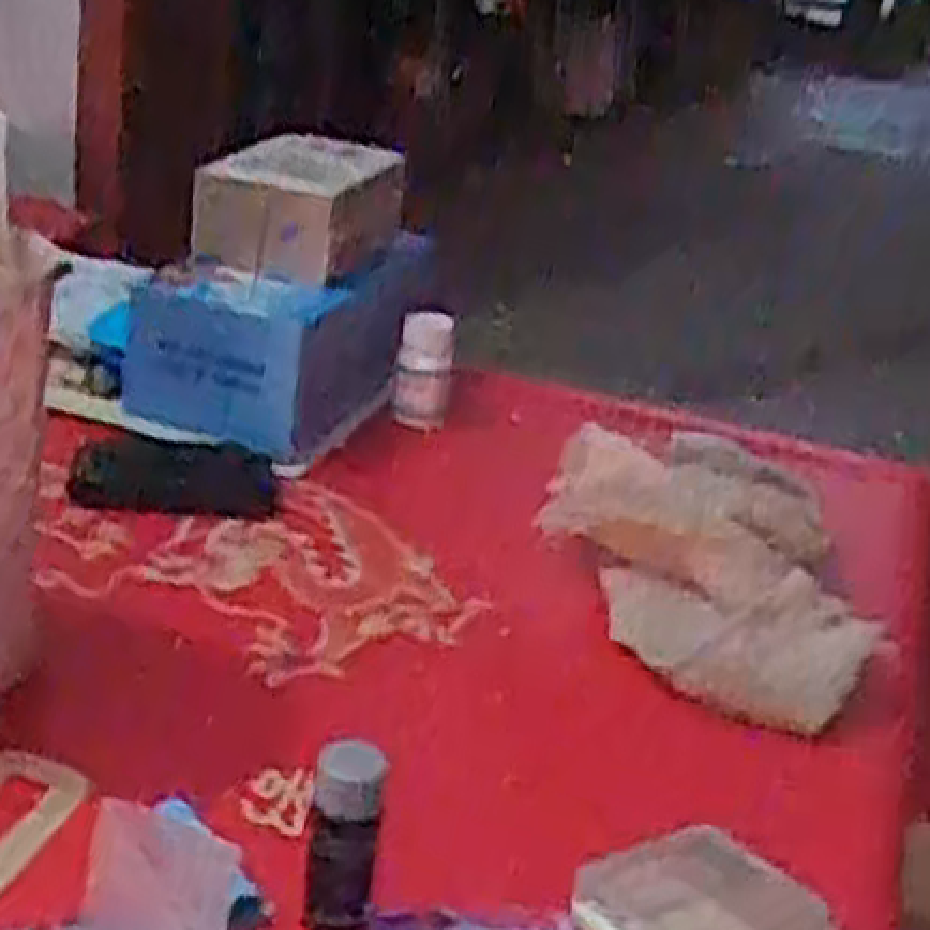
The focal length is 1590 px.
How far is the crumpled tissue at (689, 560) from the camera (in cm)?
78.2
